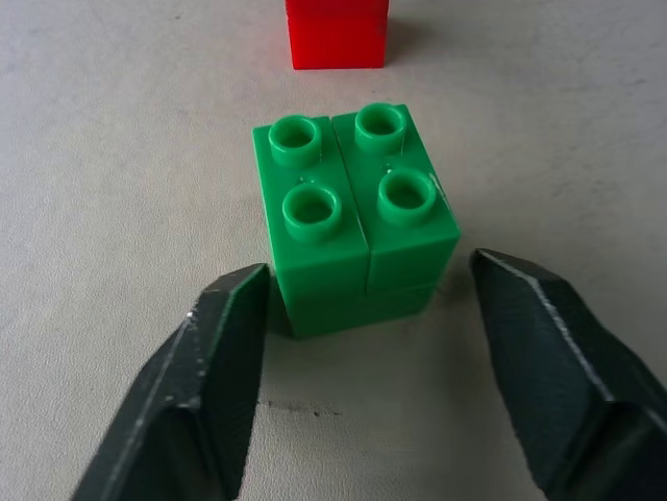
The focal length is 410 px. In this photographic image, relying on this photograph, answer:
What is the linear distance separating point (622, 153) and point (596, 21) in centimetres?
6.0

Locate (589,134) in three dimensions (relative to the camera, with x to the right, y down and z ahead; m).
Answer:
(0.076, -0.035, 0.121)

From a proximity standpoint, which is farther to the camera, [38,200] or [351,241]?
[38,200]

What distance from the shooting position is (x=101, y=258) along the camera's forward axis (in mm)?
106

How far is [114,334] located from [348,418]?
2.27 inches

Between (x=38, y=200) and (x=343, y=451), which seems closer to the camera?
(x=343, y=451)

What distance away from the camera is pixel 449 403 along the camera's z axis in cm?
8.8

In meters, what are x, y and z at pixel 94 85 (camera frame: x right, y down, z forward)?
(-0.080, -0.056, 0.137)

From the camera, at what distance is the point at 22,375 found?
9.2 centimetres

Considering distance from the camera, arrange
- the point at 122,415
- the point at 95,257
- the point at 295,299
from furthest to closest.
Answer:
1. the point at 95,257
2. the point at 295,299
3. the point at 122,415

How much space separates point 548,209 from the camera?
109 mm

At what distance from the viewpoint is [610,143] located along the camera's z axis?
0.393ft

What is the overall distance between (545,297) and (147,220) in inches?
3.81

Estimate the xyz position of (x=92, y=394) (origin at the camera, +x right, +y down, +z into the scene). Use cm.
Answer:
(-5.3, 3.1, 9.0)

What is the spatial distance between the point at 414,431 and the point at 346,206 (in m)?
0.049

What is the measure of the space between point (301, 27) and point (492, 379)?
4.38 inches

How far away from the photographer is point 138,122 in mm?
128

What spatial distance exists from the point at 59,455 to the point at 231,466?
43 millimetres

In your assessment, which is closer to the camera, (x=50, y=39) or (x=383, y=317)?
(x=383, y=317)

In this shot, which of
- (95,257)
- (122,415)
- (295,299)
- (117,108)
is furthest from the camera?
(117,108)

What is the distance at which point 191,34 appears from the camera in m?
0.147

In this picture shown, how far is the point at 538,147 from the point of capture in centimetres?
11.9

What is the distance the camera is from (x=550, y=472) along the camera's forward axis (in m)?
0.065
